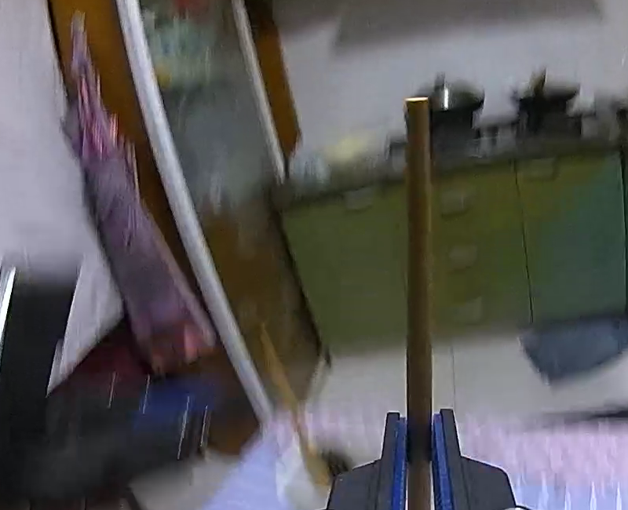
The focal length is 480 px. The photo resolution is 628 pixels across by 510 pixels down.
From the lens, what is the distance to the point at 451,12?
6.240 ft

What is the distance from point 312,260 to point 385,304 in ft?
1.130

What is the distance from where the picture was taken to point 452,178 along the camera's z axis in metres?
1.650

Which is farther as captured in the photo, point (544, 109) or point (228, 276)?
point (544, 109)

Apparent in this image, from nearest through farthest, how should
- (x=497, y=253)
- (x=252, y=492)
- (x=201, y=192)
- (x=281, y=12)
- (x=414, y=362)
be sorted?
(x=414, y=362), (x=252, y=492), (x=201, y=192), (x=497, y=253), (x=281, y=12)

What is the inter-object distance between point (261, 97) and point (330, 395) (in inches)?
49.36

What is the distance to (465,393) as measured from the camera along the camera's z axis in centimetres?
167.6

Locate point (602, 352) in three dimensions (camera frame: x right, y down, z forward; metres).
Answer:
(1.099, 0.361, 1.590)

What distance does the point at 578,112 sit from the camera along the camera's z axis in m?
1.746

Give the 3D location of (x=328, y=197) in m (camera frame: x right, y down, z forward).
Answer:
(0.050, -0.213, 1.788)

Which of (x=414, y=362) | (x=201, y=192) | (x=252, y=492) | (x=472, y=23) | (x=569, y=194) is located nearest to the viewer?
(x=414, y=362)

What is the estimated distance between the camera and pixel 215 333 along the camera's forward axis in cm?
146.2

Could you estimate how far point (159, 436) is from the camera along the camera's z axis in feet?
0.648

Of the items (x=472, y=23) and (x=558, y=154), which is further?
(x=472, y=23)

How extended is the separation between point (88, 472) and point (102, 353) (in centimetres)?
136.8

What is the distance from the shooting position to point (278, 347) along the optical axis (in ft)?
5.583

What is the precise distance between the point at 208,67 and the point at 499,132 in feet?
3.709

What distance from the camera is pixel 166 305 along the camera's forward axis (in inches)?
53.53

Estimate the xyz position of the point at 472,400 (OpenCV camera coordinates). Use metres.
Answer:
(0.568, 0.526, 1.625)

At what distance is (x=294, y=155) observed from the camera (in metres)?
2.088

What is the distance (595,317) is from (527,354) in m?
0.341

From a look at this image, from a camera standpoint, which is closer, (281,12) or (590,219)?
(590,219)

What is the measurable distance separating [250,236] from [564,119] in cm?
127.7
